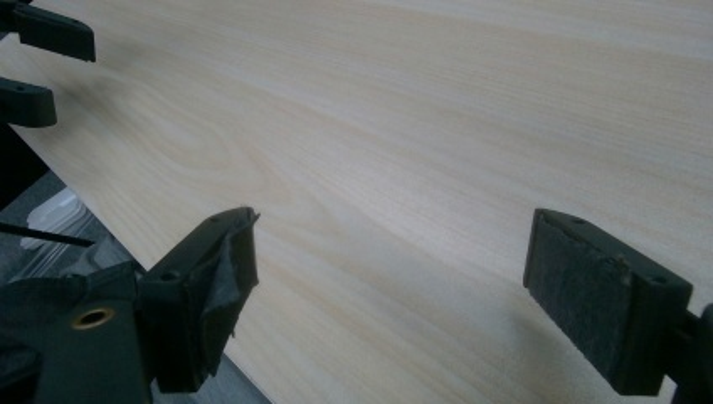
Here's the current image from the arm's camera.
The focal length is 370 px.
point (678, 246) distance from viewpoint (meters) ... 0.115
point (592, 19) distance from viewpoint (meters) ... 0.164
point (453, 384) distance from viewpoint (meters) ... 0.118
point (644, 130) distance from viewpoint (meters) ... 0.134
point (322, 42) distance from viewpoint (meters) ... 0.216
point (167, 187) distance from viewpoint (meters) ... 0.199
